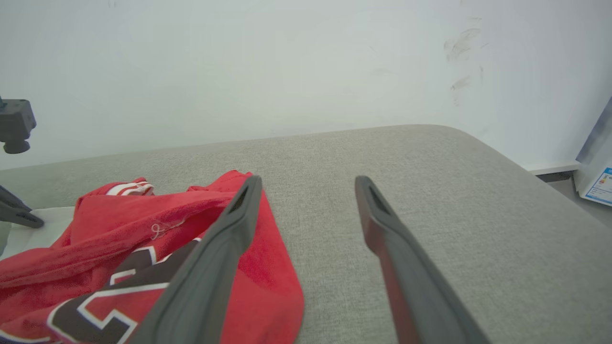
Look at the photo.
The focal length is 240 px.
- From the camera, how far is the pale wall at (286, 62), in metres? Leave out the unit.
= 0.523
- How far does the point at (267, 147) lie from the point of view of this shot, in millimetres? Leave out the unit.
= 394
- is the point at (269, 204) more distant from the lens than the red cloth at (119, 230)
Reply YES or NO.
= YES
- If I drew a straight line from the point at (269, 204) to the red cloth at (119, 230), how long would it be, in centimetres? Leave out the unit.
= 14.0
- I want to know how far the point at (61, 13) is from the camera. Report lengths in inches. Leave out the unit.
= 17.3
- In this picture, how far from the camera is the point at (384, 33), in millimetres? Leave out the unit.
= 506
